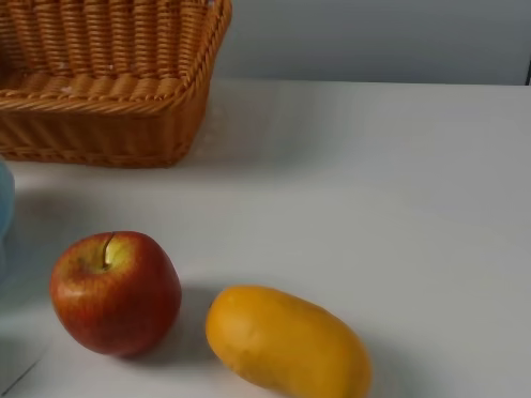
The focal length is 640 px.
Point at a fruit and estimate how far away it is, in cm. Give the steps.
Position in the image: (115, 286)
Endpoints: (96, 234), (136, 354)
Size in pixels = sqrt((136 - 96)**2 + (354 - 234)**2) = 126 px
Physical size ~ 8.2 cm
Depth = focal length * physical size / size in pixels = 640 * 8.2 / 126 = 41.7 cm
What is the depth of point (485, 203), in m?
0.54
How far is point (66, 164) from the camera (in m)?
0.59
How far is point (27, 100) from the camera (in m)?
0.51
